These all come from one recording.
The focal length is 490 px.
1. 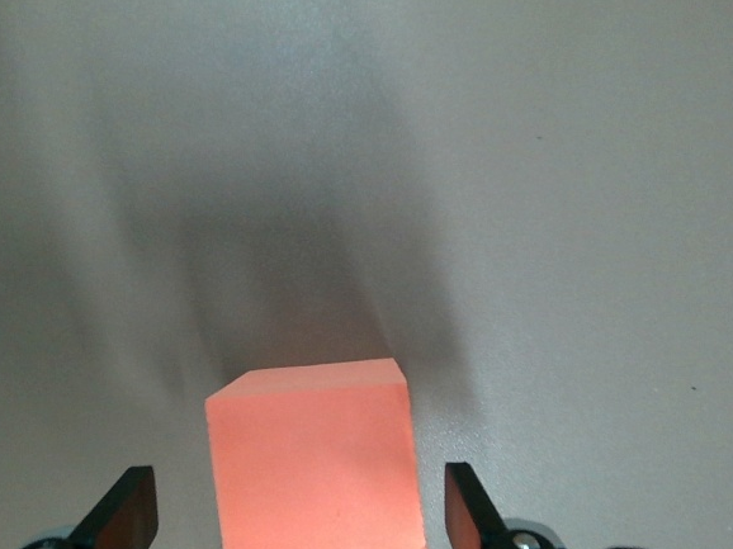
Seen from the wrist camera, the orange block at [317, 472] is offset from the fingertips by 0.6 cm to the right.
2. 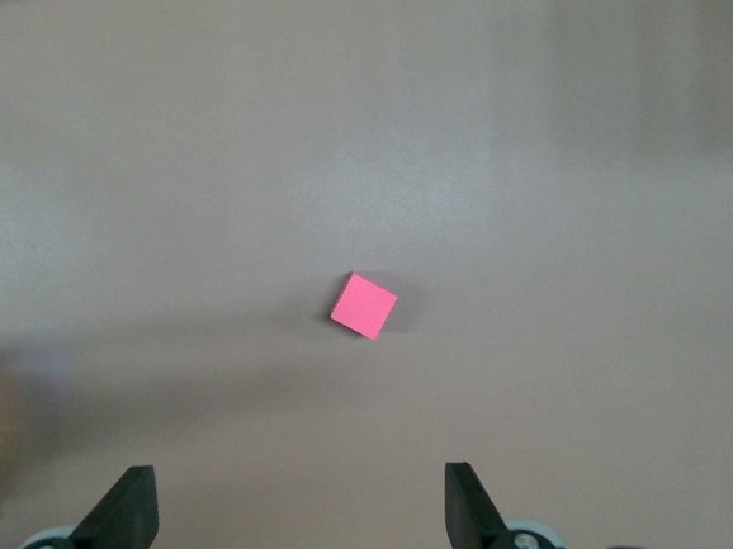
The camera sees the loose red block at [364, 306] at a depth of 58.4 cm.
